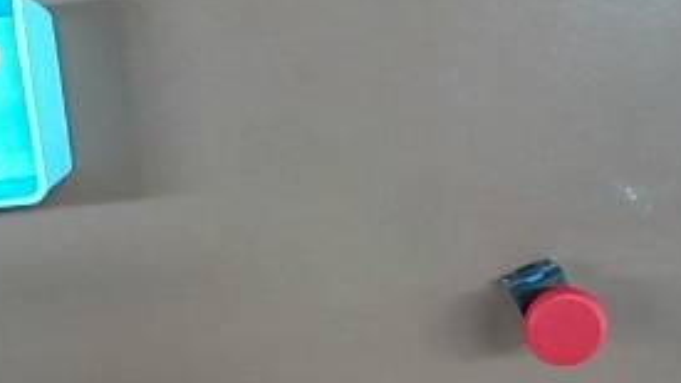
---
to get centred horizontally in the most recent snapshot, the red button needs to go left.
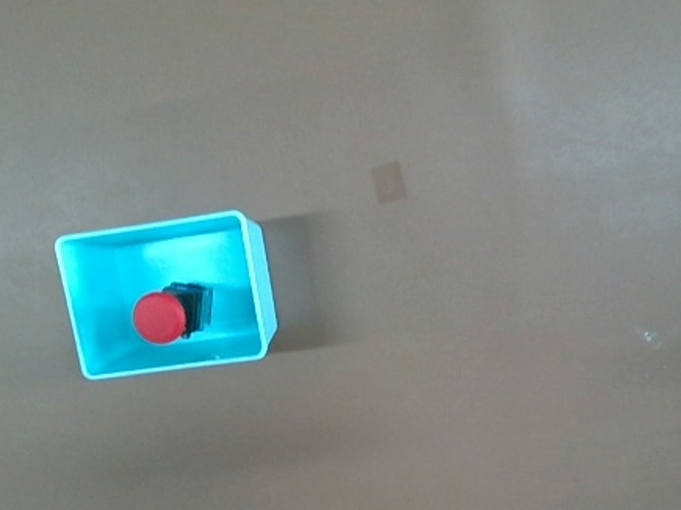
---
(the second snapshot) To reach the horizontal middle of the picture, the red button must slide right.
